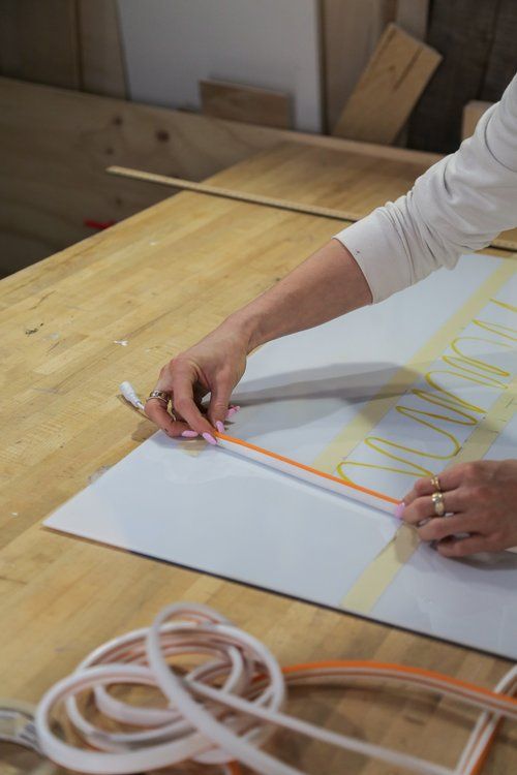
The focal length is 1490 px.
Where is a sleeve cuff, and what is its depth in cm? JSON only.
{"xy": [377, 254], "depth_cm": 191.2}
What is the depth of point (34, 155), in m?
3.338
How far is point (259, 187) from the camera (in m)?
2.643
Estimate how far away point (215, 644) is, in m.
1.442
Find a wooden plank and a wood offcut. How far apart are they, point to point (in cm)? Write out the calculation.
Wooden plank: at (388, 88), depth ≈ 281.2 cm
Wood offcut: at (245, 103), depth ≈ 298.4 cm
Gap across the image ≈ 27.1 cm
Depth gap = 298.4 − 281.2 = 17.2 cm
Total distance = √(gap across the image² + depth gap²) = √(27.1² + 17.2²) = 32.1 cm
